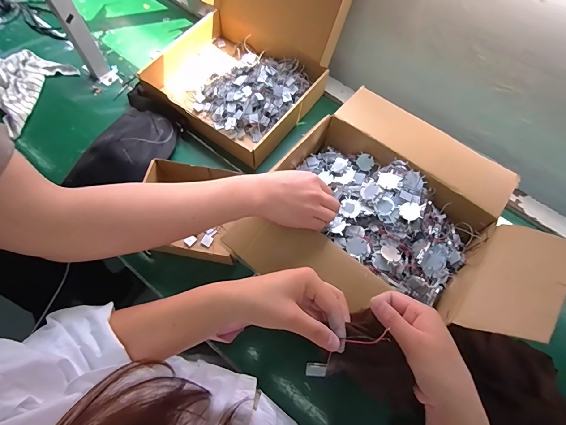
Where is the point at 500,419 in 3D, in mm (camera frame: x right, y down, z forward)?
(328, 312, 502)

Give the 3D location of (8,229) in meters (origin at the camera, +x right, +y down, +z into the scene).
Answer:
(-0.256, 0.016, 0.297)

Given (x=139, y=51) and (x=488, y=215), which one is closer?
(x=488, y=215)

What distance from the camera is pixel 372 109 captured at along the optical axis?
672 mm

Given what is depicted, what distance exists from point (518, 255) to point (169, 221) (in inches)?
19.90

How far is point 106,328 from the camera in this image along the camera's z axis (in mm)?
320

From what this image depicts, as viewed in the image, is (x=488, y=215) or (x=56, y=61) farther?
(x=56, y=61)

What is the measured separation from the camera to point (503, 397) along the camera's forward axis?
51.0 cm

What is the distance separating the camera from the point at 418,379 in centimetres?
29.0

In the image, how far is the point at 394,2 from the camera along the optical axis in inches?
26.75

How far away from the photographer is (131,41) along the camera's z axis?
94.4cm

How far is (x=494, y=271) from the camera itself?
1.627ft

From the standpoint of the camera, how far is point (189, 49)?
2.830ft

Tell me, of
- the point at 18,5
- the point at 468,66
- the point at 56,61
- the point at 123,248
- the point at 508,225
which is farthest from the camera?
the point at 18,5

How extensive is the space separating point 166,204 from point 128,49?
0.786 m

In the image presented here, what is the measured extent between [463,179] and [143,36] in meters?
0.932

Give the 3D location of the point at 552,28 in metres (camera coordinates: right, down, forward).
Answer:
(0.481, -0.329, 0.596)

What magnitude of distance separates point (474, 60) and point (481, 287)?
1.625 ft

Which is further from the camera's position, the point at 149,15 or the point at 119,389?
the point at 149,15

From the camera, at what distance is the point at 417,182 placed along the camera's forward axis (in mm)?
586

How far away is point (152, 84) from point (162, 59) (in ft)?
0.212

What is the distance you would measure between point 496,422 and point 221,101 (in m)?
0.807

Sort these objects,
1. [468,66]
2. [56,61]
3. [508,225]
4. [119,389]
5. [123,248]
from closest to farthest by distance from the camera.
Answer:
1. [119,389]
2. [123,248]
3. [508,225]
4. [468,66]
5. [56,61]
